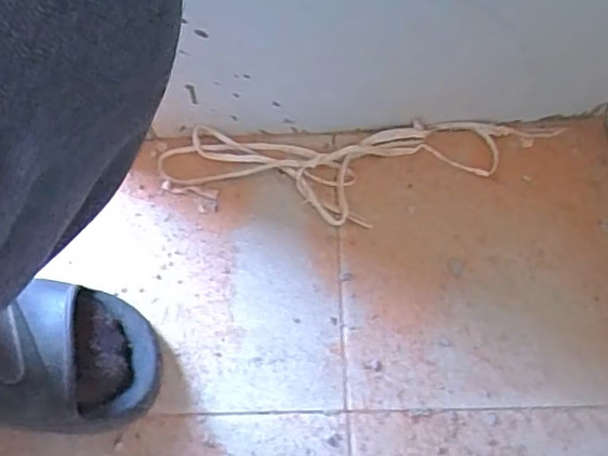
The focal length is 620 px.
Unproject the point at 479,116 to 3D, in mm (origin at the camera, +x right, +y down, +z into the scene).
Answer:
(163, -104, 577)

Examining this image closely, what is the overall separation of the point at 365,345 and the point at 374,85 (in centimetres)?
21.9

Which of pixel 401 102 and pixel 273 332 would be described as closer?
pixel 273 332

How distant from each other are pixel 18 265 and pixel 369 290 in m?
0.36

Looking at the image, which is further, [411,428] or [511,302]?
[511,302]

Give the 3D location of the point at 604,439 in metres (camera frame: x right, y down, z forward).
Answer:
(0.227, 0.160, 0.473)

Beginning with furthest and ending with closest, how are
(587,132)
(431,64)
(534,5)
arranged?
1. (587,132)
2. (431,64)
3. (534,5)

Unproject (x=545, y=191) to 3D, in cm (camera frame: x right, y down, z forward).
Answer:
(22.1, -3.3, 57.1)

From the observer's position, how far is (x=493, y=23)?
0.48m

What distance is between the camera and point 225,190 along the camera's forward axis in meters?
0.55

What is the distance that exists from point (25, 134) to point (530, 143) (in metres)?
0.53

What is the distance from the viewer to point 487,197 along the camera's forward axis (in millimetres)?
568

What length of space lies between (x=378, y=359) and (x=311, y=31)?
256 mm

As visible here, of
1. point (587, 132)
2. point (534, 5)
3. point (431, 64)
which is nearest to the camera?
point (534, 5)

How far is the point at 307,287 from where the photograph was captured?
518mm

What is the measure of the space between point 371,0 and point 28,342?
1.106 feet

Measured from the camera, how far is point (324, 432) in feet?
1.54

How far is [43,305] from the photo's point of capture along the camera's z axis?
18.01 inches

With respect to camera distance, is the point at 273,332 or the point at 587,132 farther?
the point at 587,132

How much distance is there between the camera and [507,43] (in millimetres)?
503

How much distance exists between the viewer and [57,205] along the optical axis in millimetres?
184

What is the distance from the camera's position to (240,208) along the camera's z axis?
548 millimetres

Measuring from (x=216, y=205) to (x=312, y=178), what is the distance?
88 millimetres
